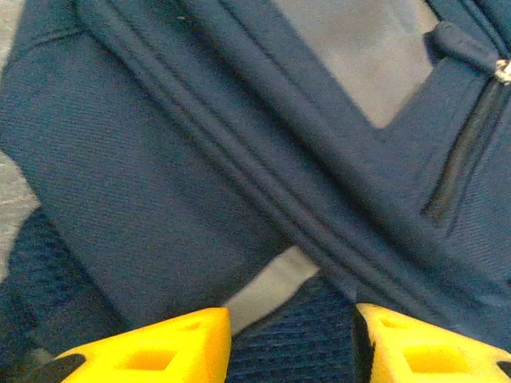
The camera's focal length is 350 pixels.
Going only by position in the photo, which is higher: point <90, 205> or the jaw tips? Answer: point <90, 205>
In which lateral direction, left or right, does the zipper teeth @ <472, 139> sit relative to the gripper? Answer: right
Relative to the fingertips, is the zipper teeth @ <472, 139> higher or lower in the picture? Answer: higher
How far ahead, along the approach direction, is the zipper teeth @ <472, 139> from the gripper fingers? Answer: 5.8 centimeters
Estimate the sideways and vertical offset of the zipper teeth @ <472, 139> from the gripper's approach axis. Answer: right by 7.0 centimeters, up by 3.3 centimeters
